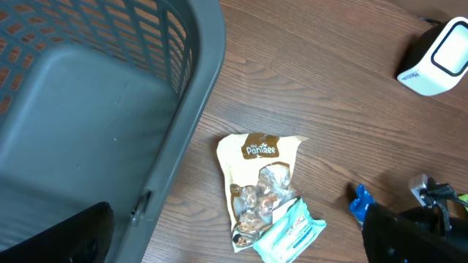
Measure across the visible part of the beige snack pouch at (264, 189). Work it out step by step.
Real size ≈ 17.1 cm
Opposite edges: (260, 133), (267, 230)
Size in pixels = √((267 − 260)² + (230 − 133)²) = 97 px
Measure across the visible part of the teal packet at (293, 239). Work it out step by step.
Real size ≈ 6.9 cm
Opposite edges: (276, 222), (303, 250)
Size in pixels = √((303 − 276)² + (250 − 222)²) = 39 px
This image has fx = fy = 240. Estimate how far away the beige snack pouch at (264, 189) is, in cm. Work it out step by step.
Distance from the camera = focal length × real size / size in pixels = 240 × 17.1 / 97 = 42.3 cm
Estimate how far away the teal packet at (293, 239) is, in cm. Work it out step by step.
Distance from the camera = focal length × real size / size in pixels = 240 × 6.9 / 39 = 42.5 cm
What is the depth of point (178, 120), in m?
0.152
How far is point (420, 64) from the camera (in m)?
0.442
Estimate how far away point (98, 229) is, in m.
0.085
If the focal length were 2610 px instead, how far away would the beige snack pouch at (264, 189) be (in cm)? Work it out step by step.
Distance from the camera = focal length × real size / size in pixels = 2610 × 17.1 / 97 = 460.1 cm
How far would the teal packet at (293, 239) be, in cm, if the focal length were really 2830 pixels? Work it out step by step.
Distance from the camera = focal length × real size / size in pixels = 2830 × 6.9 / 39 = 500.7 cm
